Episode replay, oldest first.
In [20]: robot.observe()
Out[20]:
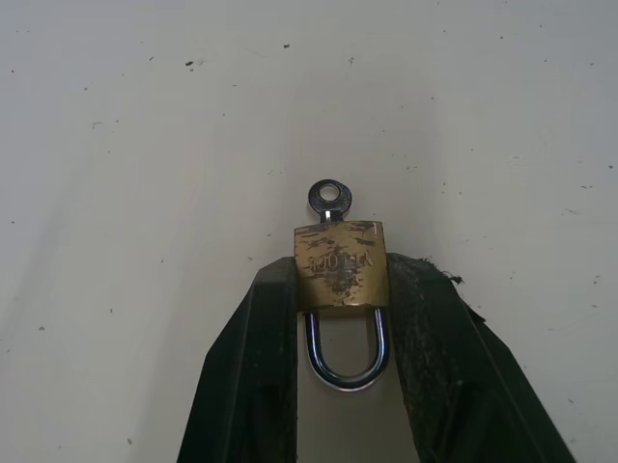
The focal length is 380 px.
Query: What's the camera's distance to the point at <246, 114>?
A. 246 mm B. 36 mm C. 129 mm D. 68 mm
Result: C
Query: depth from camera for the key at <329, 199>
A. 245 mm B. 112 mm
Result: B
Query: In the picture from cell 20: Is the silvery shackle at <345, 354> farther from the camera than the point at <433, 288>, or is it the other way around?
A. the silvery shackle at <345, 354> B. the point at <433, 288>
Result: A
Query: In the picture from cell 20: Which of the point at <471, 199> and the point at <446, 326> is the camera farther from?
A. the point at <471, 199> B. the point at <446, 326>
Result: A
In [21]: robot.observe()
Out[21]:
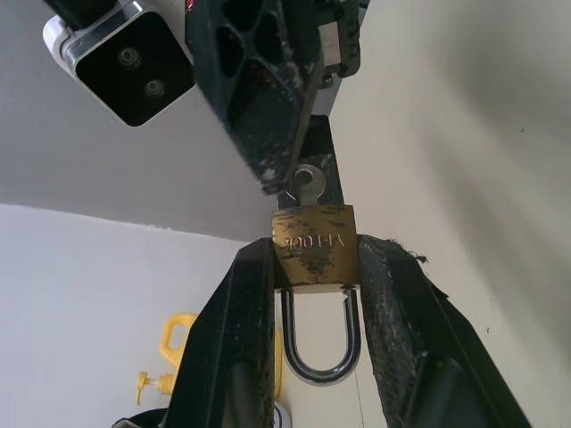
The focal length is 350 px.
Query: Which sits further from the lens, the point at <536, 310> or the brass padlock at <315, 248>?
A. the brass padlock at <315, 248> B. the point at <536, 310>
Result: B
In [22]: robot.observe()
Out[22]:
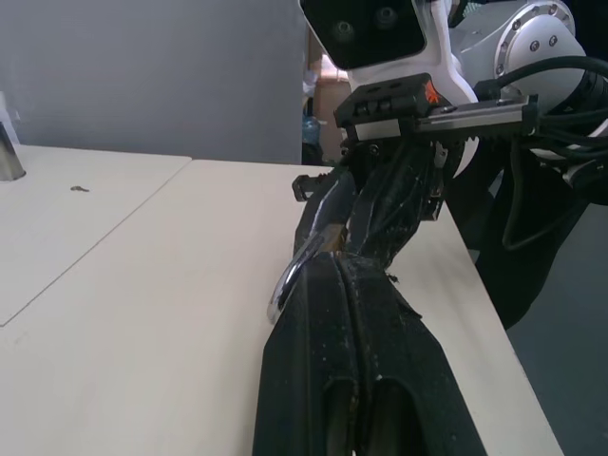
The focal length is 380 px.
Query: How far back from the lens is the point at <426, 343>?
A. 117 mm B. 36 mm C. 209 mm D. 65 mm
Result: D
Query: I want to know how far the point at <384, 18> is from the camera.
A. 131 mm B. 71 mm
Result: A
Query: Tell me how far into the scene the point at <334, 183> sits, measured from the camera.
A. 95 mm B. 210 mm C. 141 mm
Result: C
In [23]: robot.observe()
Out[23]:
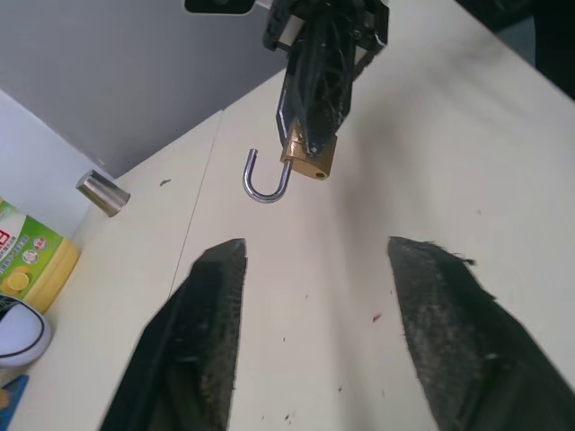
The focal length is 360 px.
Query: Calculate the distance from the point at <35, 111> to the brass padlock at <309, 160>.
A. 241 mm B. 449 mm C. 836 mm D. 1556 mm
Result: C
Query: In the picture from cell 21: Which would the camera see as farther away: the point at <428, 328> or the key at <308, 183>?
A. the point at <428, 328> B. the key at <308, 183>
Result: B
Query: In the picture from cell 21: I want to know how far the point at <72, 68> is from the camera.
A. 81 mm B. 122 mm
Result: B
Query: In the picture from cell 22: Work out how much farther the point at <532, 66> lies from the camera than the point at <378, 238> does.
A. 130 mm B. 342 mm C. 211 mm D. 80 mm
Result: D
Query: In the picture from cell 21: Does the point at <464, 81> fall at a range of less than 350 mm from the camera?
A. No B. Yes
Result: B
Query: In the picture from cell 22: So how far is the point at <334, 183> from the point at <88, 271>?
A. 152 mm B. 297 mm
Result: B
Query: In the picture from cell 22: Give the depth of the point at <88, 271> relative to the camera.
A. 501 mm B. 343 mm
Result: B
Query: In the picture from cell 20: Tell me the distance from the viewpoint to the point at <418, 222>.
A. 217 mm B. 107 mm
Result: B
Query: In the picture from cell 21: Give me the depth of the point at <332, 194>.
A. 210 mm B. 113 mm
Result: B
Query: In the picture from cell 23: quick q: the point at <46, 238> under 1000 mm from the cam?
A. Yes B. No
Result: A
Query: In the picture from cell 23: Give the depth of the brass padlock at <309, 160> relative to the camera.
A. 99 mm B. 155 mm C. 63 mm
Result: B
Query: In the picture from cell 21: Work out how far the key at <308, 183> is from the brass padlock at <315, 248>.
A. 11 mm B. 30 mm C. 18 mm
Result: B
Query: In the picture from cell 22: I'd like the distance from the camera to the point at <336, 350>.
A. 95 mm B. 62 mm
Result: B
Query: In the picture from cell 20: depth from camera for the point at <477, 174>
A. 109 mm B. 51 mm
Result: A
